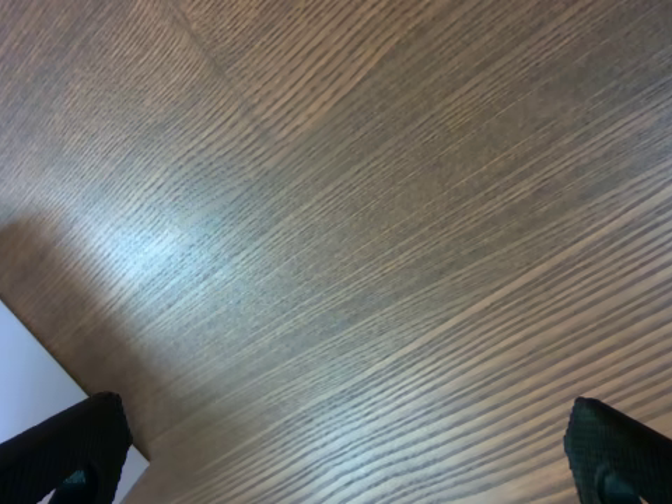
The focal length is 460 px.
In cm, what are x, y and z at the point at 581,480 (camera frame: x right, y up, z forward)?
(4.9, -4.5, 8.8)

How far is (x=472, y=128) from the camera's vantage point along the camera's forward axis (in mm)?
203

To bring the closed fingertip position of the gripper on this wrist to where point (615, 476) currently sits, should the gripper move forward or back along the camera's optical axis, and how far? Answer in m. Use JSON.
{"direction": "back", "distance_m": 0.017}

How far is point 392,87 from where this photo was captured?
0.204 meters

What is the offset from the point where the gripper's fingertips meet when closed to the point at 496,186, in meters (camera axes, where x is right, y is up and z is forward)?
(0.073, 0.065, 0.114)

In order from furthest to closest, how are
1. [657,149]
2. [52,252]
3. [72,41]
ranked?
1. [52,252]
2. [72,41]
3. [657,149]

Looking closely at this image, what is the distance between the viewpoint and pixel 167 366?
0.946 feet

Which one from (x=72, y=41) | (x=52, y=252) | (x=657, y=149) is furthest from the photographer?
(x=52, y=252)

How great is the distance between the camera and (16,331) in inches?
11.61

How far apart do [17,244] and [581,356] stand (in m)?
0.331

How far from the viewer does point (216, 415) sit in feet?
0.963

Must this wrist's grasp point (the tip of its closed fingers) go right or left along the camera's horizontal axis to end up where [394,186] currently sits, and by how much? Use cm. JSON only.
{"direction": "right", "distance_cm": 2.6}

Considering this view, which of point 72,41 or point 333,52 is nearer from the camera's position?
point 333,52

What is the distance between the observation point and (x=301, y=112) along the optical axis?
0.217 m

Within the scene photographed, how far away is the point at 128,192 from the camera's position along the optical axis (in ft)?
0.826

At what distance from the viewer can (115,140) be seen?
243 millimetres

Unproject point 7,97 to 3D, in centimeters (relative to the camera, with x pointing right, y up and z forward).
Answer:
(-17.8, 8.4, 24.8)

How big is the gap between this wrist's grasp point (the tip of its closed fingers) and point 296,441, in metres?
0.212

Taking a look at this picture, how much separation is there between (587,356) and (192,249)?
0.217m

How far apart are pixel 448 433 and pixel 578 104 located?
18.6 cm

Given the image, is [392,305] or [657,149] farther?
[392,305]

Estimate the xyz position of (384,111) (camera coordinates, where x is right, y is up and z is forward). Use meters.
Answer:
(0.022, 0.065, 0.208)

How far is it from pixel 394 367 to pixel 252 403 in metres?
0.094

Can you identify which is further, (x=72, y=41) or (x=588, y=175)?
(x=72, y=41)

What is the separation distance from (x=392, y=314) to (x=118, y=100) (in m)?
0.181

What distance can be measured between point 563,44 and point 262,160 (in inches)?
5.67

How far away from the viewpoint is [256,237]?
0.802 ft
